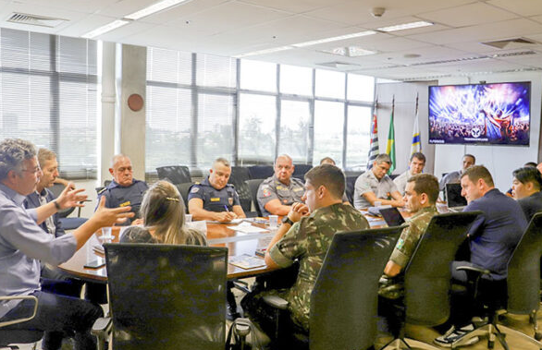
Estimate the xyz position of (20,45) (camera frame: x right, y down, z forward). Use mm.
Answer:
(-3386, -1754, 7056)

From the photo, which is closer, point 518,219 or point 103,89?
point 518,219

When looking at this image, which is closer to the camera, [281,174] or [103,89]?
[281,174]

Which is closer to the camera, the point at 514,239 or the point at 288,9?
the point at 514,239

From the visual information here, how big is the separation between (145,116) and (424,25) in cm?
456

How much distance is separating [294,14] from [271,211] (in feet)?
6.58

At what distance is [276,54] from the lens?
25.6 feet

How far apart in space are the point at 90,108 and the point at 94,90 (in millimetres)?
285

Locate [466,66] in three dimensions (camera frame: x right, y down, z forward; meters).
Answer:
(3.20, -1.77, 8.23)

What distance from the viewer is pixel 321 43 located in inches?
266

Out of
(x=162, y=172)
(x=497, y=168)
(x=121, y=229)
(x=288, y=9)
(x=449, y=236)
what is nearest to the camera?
(x=449, y=236)

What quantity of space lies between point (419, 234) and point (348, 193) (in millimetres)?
3727

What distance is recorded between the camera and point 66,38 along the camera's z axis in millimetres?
7392

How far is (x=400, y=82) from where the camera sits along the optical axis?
1072 cm

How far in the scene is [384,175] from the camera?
6.17 m

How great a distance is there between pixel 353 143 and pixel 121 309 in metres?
9.51

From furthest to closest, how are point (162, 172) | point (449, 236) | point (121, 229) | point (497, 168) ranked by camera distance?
point (497, 168) > point (162, 172) > point (121, 229) > point (449, 236)

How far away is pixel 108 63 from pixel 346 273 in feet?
20.5

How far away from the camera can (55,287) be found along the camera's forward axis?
348cm

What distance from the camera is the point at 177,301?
6.86 ft

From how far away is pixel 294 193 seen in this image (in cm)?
544

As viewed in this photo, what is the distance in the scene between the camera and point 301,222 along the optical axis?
2846 mm

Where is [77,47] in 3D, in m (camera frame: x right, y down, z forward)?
(-2.80, -1.85, 7.50)
